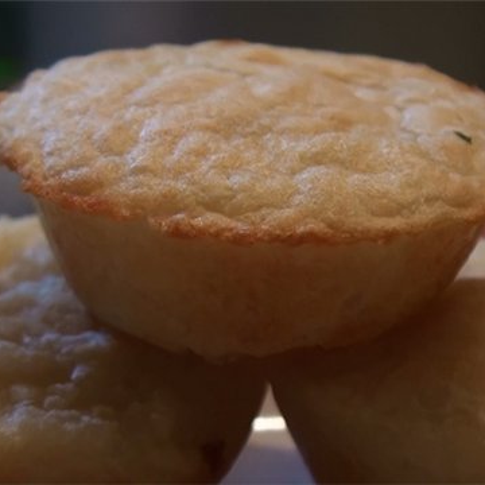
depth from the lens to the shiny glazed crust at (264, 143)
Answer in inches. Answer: ~9.4 in
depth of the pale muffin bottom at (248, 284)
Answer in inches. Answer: ~9.2 in
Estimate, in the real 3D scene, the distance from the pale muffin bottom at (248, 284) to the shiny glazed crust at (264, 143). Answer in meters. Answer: ~0.021 m
